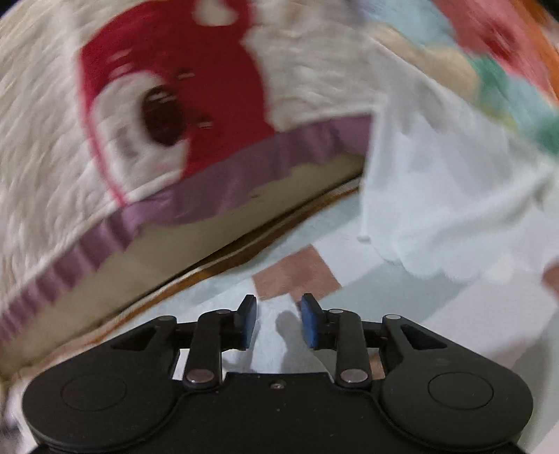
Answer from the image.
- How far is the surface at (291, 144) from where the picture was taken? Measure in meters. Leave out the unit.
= 0.24
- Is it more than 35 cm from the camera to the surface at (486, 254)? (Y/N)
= N
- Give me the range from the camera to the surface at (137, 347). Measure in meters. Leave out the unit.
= 0.07
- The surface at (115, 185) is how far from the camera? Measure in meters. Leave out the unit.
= 0.18
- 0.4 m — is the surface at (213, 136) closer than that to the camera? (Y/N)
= Y
